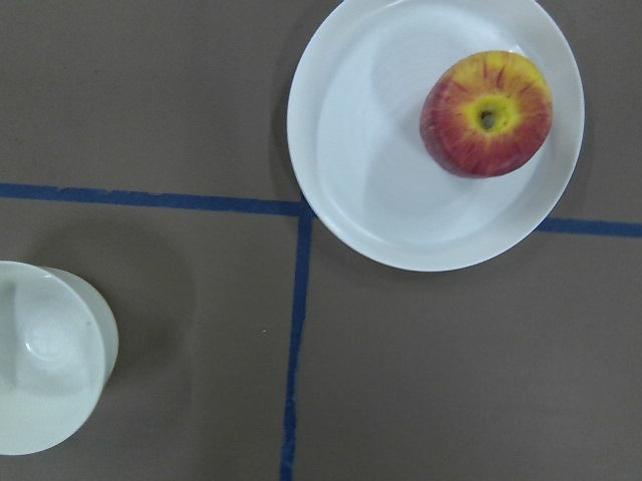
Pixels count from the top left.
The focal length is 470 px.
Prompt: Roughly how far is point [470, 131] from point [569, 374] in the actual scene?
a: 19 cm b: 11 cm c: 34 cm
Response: a

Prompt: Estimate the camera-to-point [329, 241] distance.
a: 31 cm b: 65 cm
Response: a

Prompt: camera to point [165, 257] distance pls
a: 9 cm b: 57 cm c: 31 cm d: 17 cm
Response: c

